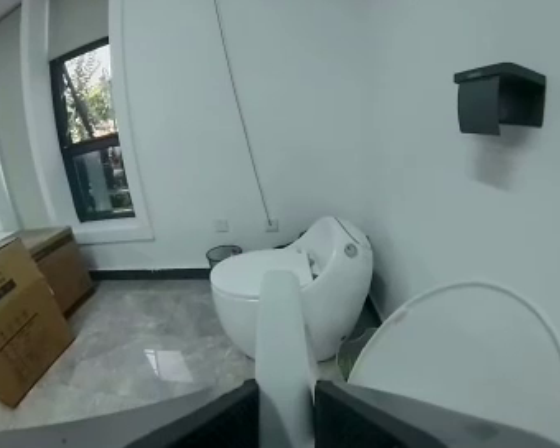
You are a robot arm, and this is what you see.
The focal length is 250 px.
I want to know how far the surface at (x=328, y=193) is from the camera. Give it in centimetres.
Looks like 160cm.
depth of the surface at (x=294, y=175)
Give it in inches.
About 62in from the camera.
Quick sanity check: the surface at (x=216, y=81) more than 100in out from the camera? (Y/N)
N
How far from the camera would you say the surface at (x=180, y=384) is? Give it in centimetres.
Somewhere near 94cm.
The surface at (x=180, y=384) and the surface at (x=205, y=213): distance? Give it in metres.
Approximately 1.09m.
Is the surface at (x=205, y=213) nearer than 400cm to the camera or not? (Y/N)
Y
